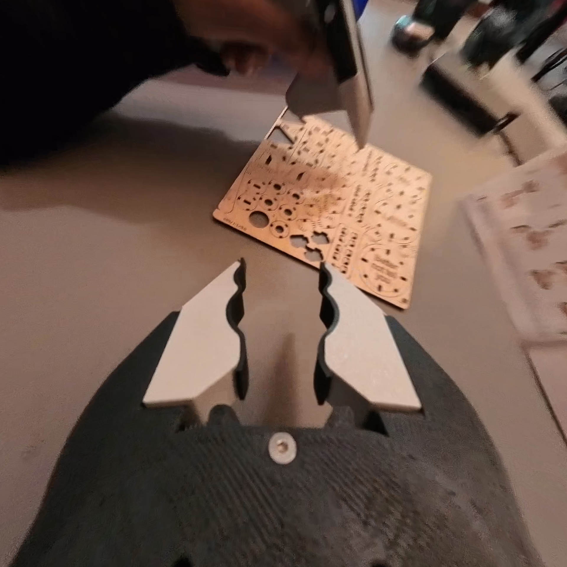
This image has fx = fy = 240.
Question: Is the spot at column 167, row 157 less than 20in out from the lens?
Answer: yes

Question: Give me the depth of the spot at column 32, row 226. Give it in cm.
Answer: 16.6cm

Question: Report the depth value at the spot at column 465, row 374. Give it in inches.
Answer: 7.9in

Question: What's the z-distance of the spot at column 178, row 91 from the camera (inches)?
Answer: 9.6in

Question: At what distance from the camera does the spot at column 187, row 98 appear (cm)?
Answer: 24.3cm

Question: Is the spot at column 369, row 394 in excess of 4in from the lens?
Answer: no

